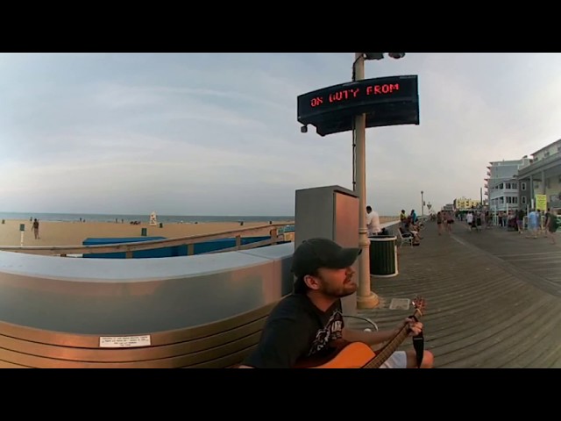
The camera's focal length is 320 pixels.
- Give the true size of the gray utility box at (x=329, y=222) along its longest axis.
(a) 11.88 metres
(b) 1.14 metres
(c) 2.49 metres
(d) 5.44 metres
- b
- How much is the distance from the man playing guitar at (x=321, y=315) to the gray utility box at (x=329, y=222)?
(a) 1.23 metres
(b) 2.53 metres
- a
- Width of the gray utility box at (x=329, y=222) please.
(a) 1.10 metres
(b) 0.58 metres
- b
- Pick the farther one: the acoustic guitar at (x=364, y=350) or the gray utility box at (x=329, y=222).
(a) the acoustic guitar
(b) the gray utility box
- b
